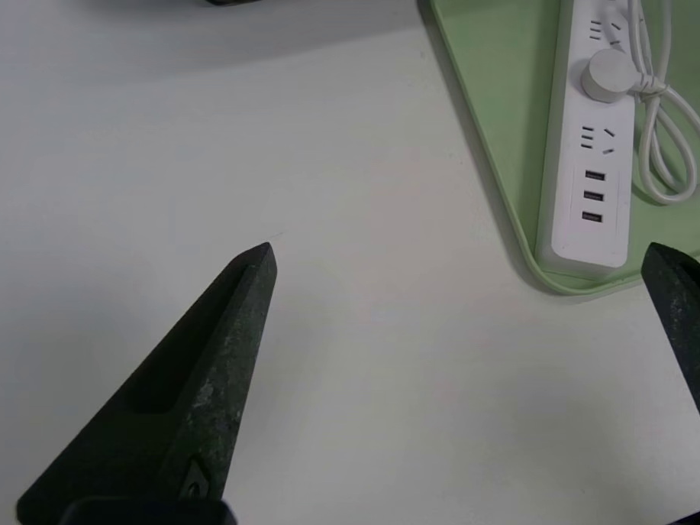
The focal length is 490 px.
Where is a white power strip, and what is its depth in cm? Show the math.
Location: (584, 207)
Edge pixels: (548, 133), (632, 141)
Span in the image = √((632 − 548)² + (141 − 133)²) = 84 px
Real span ≈ 5.3 cm
Depth = focal length × real span / span in the image = 490 × 5.3 / 84 = 30.9 cm
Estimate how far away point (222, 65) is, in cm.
34.2
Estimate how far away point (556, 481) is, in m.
0.29
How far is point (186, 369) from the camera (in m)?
0.08
